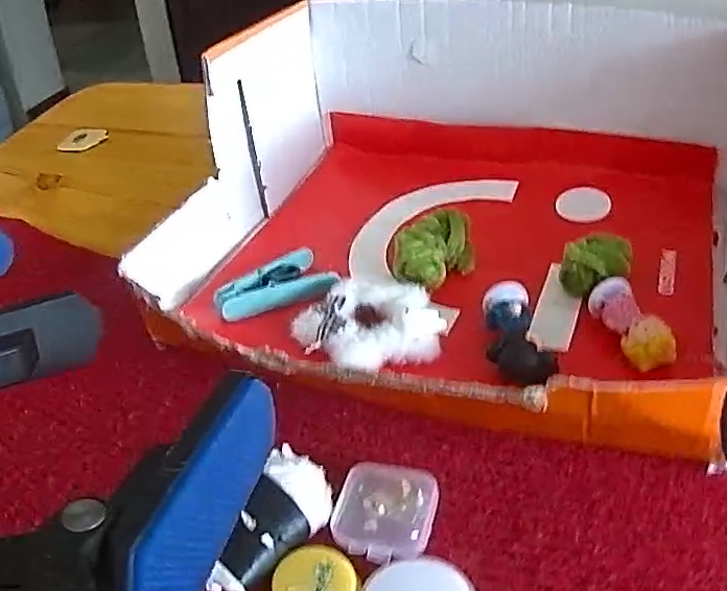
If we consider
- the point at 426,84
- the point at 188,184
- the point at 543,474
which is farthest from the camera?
the point at 188,184

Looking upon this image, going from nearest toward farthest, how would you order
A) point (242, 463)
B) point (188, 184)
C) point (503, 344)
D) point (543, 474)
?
point (242, 463) → point (543, 474) → point (503, 344) → point (188, 184)

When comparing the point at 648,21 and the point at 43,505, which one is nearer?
the point at 43,505

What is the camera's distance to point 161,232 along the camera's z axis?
31.3cm

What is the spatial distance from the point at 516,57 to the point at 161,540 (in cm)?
34.7

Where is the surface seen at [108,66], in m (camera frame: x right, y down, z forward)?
(-1.366, -1.113, 3.009)

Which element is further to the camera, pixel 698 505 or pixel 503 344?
pixel 503 344

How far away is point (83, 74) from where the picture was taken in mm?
2971

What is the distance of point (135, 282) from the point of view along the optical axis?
0.941 ft

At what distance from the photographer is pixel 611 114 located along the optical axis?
1.143 feet

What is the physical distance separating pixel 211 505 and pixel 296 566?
5.01 inches

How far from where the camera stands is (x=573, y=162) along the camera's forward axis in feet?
1.226

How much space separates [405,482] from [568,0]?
132.3cm

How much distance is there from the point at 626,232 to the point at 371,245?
140 mm

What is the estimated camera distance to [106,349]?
0.324 m

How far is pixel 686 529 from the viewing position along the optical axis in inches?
7.85

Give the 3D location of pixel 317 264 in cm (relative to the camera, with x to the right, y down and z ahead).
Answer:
(-2.5, -1.6, 34.9)

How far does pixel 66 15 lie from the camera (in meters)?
4.214

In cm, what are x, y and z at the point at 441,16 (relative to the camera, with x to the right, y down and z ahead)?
(4.3, -16.7, 36.0)

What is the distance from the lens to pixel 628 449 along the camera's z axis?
225 millimetres

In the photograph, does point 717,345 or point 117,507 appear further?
point 717,345

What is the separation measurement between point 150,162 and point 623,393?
420mm

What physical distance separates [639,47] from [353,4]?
7.03 inches
